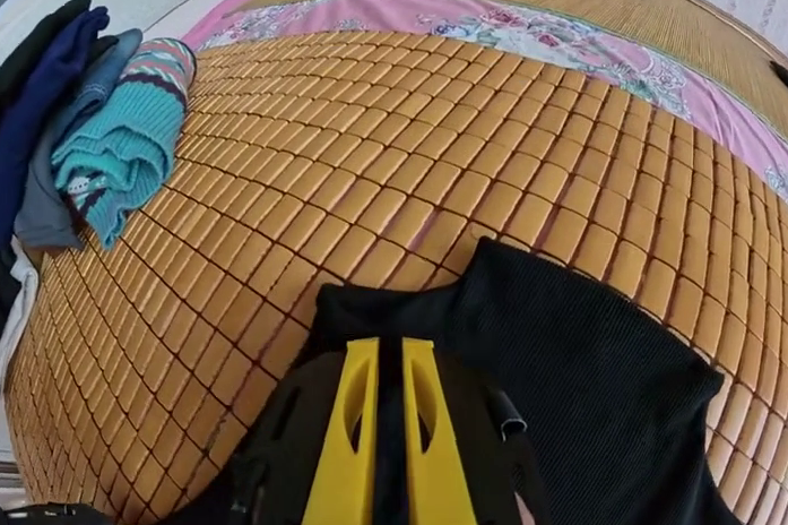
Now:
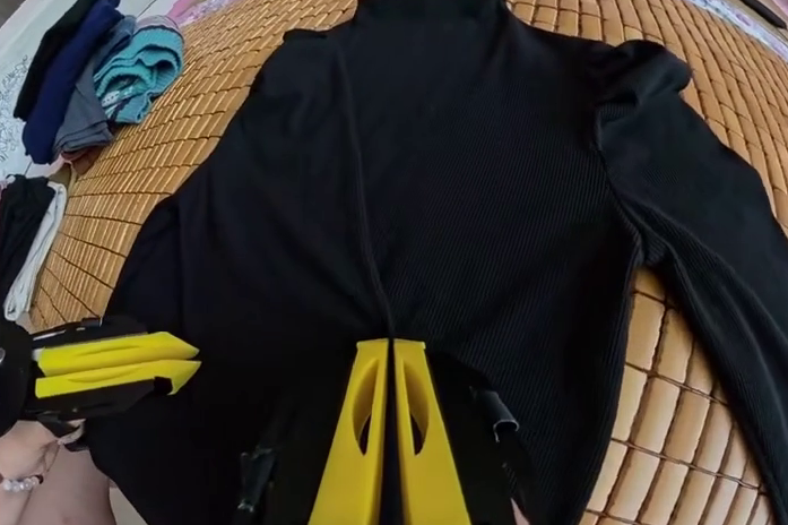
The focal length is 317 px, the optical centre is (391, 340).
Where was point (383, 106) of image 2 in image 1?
out of view
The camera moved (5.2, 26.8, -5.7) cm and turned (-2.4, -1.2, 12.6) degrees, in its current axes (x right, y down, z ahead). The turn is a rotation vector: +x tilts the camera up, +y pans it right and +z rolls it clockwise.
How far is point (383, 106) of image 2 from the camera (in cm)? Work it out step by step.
In image 1: out of view, so can't triangulate
Depth: about 19.2 cm
